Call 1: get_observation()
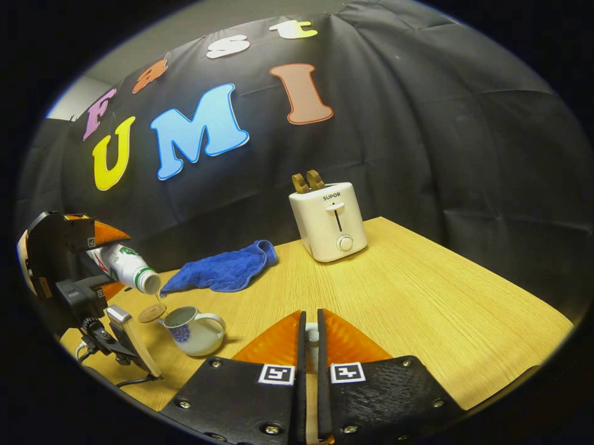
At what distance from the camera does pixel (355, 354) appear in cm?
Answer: 7.8
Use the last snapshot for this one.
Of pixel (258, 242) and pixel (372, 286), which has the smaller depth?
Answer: pixel (372, 286)
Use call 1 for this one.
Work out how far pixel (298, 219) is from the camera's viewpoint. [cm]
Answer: 50.0
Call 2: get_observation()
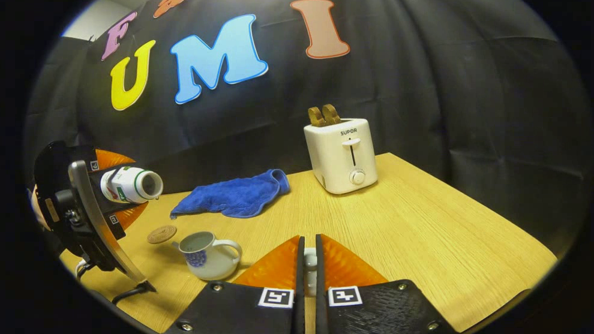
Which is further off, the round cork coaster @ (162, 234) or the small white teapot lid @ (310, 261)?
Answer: round cork coaster
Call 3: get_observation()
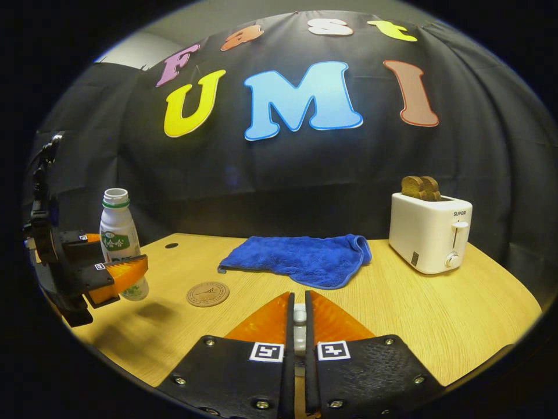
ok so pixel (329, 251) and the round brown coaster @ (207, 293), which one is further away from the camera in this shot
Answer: pixel (329, 251)
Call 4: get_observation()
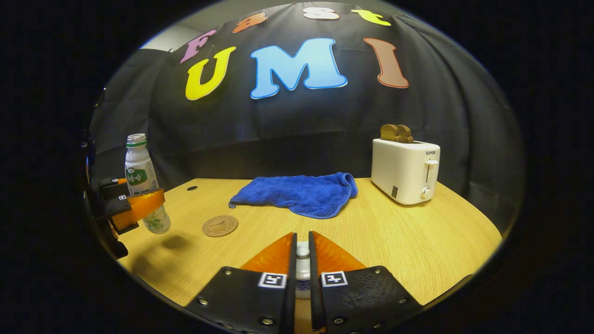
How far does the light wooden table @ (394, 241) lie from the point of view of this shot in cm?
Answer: 18.3
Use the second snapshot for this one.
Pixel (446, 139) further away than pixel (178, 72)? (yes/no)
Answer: No.
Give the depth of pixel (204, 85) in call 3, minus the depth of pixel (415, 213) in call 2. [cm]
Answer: 29.5
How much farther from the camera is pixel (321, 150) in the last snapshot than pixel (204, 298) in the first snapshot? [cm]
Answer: 16.8
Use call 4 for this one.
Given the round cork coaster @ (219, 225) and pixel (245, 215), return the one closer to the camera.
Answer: round cork coaster @ (219, 225)
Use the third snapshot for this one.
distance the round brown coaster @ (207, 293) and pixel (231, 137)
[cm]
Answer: 54.4
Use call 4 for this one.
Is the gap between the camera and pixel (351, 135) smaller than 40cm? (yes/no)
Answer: No.
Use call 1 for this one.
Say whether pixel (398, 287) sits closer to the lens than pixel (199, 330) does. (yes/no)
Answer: No.
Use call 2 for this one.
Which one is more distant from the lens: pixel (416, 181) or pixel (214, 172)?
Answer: pixel (214, 172)
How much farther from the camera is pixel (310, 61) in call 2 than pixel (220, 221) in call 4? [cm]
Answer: 26.1
